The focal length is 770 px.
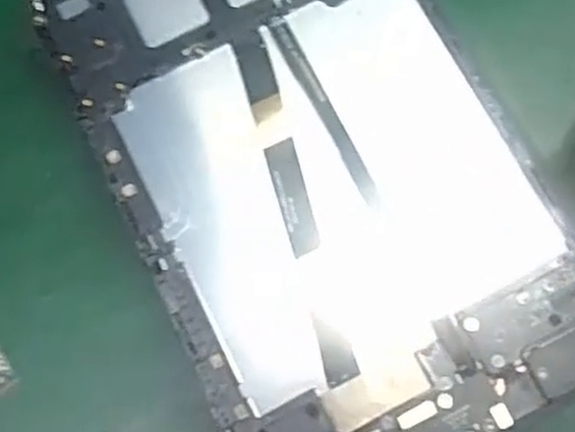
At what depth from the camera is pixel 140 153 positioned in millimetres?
308

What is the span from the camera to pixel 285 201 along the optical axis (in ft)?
0.984

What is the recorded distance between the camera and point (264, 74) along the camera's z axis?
0.311 metres

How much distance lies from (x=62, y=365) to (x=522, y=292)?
0.596 ft

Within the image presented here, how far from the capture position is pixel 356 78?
309 mm

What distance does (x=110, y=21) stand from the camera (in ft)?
1.048

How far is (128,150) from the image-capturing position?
0.308 meters

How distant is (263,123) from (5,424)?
6.13 inches

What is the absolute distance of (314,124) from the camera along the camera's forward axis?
30.6 centimetres

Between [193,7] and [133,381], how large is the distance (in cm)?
15.4

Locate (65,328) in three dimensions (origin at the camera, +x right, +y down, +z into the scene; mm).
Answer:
(-88, 45, 316)

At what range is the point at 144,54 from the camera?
1.036 ft

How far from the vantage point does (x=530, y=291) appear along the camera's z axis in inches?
11.17

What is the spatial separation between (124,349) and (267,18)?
0.146m

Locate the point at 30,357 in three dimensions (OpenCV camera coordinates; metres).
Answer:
(-0.102, 0.056, 0.316)

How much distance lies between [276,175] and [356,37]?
2.65 inches

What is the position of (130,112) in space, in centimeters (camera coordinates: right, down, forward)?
(-6.2, -4.2, 31.1)
